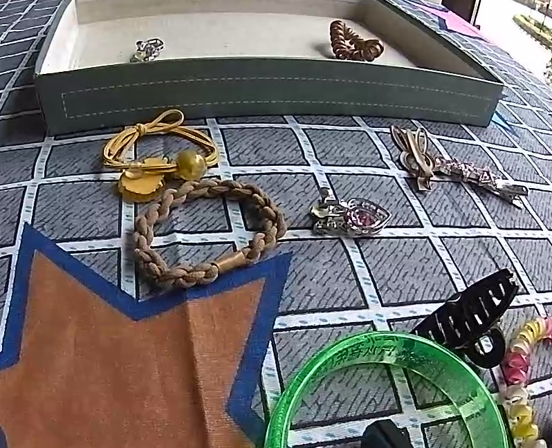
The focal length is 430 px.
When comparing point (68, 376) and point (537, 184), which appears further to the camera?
point (537, 184)

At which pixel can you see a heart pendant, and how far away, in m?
(349, 216), 0.173 m

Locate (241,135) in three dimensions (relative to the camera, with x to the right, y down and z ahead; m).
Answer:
(-0.016, -0.044, 0.211)

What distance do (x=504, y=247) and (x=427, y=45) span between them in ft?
0.71

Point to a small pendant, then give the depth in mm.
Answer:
[147,50], 264 mm

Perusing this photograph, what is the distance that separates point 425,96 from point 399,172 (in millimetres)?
73

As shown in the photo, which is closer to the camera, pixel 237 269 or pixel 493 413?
pixel 493 413

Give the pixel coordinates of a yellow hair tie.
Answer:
(158, 153)

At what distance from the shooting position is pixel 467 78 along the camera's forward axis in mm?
245

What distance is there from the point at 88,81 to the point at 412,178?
166 mm

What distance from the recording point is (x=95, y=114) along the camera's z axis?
199 millimetres

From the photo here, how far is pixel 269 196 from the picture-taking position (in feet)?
0.60

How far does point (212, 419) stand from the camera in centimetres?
11.0

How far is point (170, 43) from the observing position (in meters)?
0.30

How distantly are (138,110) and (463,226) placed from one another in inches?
6.68

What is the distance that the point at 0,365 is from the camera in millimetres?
108

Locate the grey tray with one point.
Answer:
(263,95)

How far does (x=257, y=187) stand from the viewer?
0.573 feet

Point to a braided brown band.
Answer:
[207,229]

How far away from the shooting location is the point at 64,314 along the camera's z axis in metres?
0.13

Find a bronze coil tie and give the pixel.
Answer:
(356, 50)

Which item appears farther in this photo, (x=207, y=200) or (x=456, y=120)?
(x=456, y=120)

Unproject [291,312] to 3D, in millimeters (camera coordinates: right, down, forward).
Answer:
(6, 29, 142)
